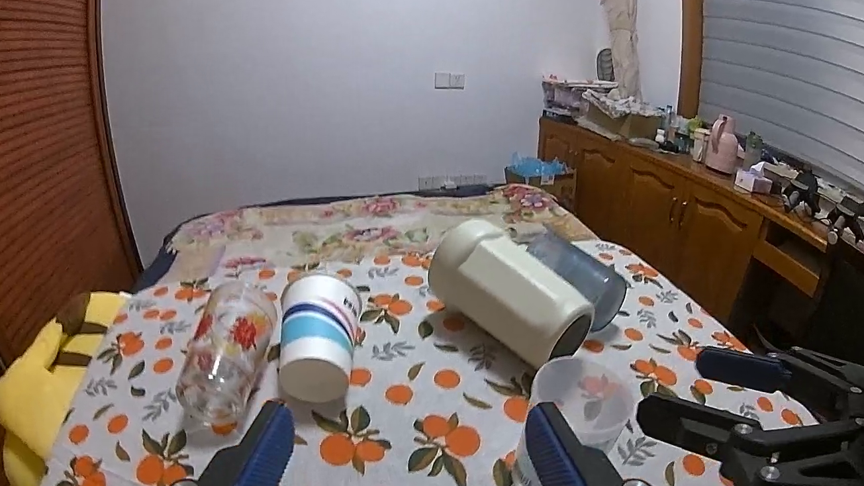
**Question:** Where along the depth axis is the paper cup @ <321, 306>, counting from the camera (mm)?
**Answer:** 298 millimetres.

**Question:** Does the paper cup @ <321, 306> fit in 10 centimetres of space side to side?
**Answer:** Yep.

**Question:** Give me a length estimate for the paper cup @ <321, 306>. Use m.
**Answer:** 0.101 metres.

